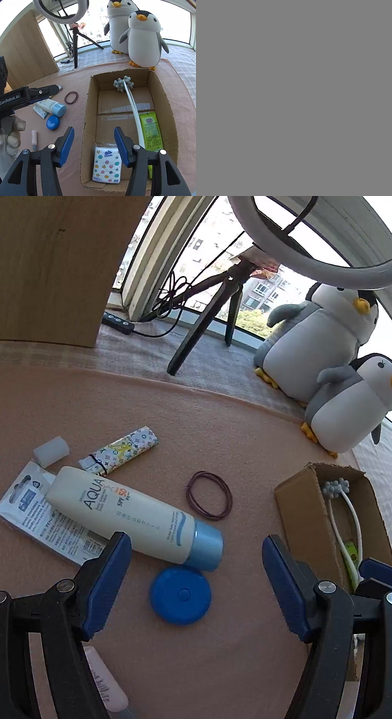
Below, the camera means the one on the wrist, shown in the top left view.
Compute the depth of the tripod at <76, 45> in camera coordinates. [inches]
14.5
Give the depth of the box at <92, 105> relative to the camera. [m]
0.220
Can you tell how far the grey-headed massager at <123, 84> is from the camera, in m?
0.229
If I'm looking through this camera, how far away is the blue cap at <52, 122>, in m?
0.257
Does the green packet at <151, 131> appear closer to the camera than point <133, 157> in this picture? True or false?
False.
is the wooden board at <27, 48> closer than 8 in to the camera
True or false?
False.
